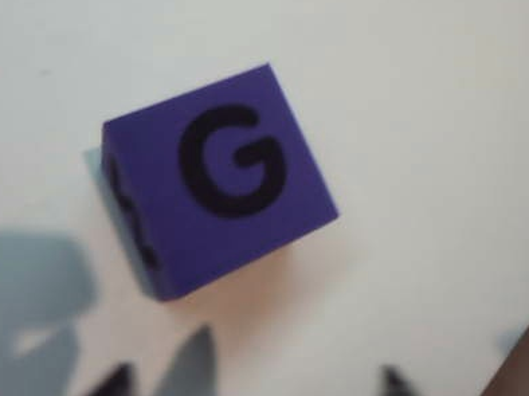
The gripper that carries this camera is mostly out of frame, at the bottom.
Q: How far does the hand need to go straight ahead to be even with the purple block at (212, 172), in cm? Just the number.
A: 7.7
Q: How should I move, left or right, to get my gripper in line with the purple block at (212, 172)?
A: left
